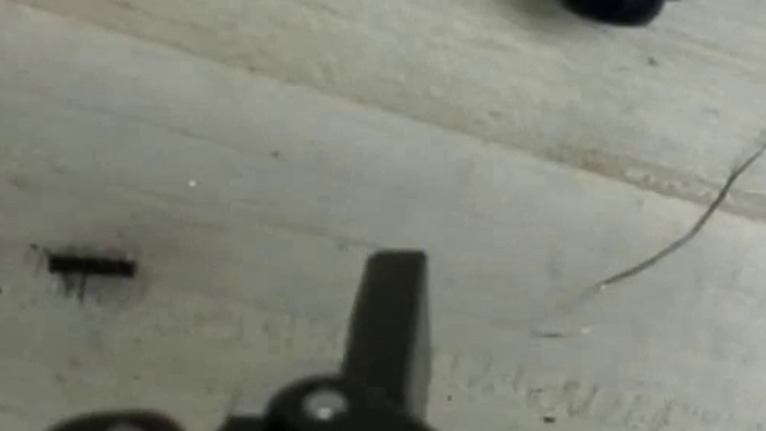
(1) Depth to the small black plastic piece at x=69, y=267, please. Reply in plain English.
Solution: Depth: 21.0 centimeters.
